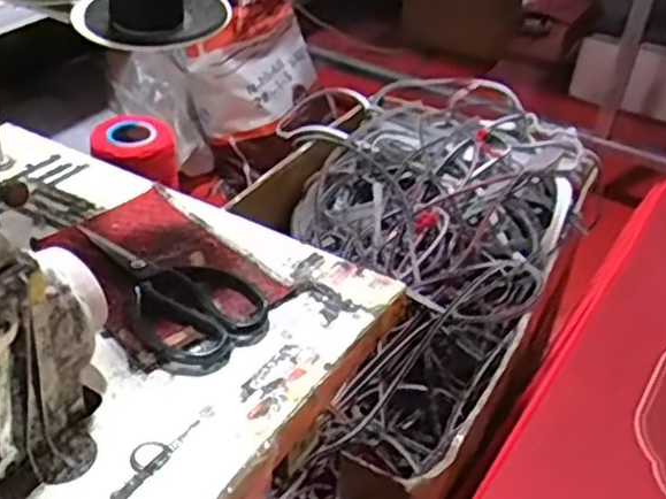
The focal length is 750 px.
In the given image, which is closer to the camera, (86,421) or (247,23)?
(86,421)

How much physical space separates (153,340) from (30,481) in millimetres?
139

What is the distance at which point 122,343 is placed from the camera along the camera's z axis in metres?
0.590

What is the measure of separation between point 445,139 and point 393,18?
1.610 meters

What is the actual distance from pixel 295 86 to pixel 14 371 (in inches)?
63.44

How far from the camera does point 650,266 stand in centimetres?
138.3

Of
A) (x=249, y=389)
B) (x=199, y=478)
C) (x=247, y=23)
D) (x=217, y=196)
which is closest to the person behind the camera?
(x=199, y=478)

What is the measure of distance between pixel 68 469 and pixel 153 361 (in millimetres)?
103

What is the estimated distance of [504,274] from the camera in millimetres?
1010

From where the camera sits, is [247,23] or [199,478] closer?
[199,478]

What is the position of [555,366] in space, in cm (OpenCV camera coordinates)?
(30.9, 16.3, 107.2)

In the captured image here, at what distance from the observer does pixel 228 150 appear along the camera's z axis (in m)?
1.966

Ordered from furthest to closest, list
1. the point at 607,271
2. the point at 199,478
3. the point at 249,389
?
the point at 607,271
the point at 249,389
the point at 199,478

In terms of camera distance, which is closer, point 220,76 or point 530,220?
point 530,220

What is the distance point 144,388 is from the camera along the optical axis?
56.0 centimetres

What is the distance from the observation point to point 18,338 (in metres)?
0.432

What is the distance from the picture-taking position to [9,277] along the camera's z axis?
1.391 feet

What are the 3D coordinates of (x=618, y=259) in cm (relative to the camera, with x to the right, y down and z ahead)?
(52.0, 1.8, 140.6)

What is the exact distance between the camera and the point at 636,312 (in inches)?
56.53

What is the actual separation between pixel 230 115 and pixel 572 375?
100.3cm

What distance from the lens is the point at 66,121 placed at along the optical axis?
210.0 centimetres

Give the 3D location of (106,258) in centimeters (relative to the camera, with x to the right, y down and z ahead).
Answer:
(-20.3, 0.8, 66.5)

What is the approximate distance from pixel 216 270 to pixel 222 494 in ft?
0.691
